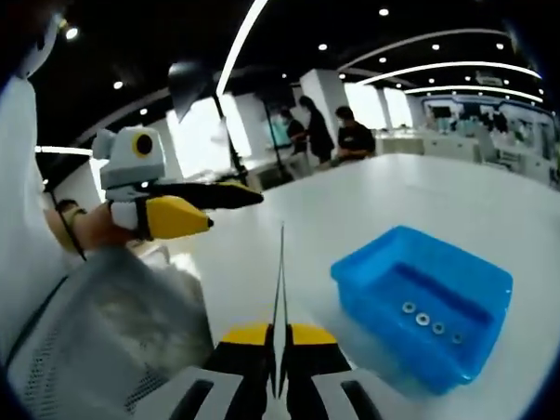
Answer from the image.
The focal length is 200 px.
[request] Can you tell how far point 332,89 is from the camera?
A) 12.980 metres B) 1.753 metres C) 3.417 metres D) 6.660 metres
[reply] C) 3.417 metres
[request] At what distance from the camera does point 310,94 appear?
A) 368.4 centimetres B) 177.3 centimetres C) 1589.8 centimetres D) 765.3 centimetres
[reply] A) 368.4 centimetres
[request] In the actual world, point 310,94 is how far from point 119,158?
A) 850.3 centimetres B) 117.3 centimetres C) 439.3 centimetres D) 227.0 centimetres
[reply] C) 439.3 centimetres
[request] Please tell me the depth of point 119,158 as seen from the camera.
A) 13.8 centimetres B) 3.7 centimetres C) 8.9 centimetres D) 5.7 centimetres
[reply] A) 13.8 centimetres
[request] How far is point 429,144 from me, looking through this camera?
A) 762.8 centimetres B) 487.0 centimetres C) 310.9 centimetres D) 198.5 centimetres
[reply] D) 198.5 centimetres
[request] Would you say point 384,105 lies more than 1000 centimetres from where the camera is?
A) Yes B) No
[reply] B) No
